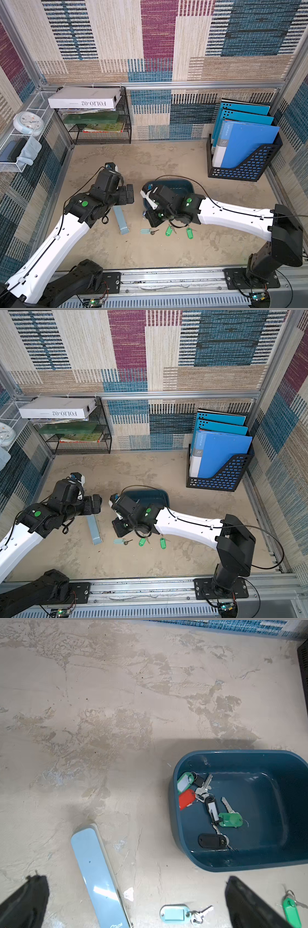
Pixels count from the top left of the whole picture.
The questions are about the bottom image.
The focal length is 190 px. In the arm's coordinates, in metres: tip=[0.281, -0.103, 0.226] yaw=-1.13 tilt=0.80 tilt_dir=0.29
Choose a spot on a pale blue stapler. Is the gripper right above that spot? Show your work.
Pale blue stapler: at (101, 883)
Where the gripper would land: (117, 857)
Offset right in the picture ≈ -0.022 m
Offset up in the picture ≈ -0.023 m
Picture right, in the arm's axes = (cos(yaw), sin(yaw)) = (cos(-1.13), sin(-1.13)) = (0.427, -0.904)
Picture up, in the arm's axes = (-sin(yaw), cos(yaw)) = (0.904, 0.427)
Move = offset right × picture right + offset up × picture up = -0.022 × (0.427, -0.904) + (-0.023) × (0.904, 0.427) = (-0.030, 0.010) m
Target = tip + move = (0.281, -0.103) + (-0.030, 0.010) = (0.251, -0.093) m
Distance to move = √((-0.030)² + 0.010²) = 0.032 m
Lined up (within 0.02 m)? 0.032 ≥ 0.02, so no
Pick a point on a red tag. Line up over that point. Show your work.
Red tag: at (187, 799)
Where the gripper would land: (117, 857)
Offset right in the picture ≈ 0.120 m
Offset up in the picture ≈ 0.090 m
Picture right, in the arm's axes = (cos(yaw), sin(yaw)) = (cos(-1.13), sin(-1.13)) = (0.427, -0.904)
Picture up, in the arm's axes = (-sin(yaw), cos(yaw)) = (0.904, 0.427)
Move = offset right × picture right + offset up × picture up = 0.120 × (0.427, -0.904) + 0.090 × (0.904, 0.427) = (0.133, -0.070) m
Target = tip + move = (0.281, -0.103) + (0.133, -0.070) = (0.414, -0.173) m
Distance to move = √(0.133² + (-0.070)²) = 0.150 m
Lined up to begin with (within 0.02 m)? 0.150 ≥ 0.02, so no
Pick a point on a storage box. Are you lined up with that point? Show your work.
Storage box: at (281, 802)
Where the gripper would land: (117, 857)
Offset right in the picture ≈ 0.308 m
Offset up in the picture ≈ 0.088 m
Picture right, in the arm's axes = (cos(yaw), sin(yaw)) = (cos(-1.13), sin(-1.13)) = (0.427, -0.904)
Picture up, in the arm's axes = (-sin(yaw), cos(yaw)) = (0.904, 0.427)
Move = offset right × picture right + offset up × picture up = 0.308 × (0.427, -0.904) + 0.088 × (0.904, 0.427) = (0.211, -0.241) m
Target = tip + move = (0.281, -0.103) + (0.211, -0.241) = (0.492, -0.344) m
Distance to move = √(0.211² + (-0.241)²) = 0.320 m
Lined up (within 0.02 m)? 0.320 ≥ 0.02, so no
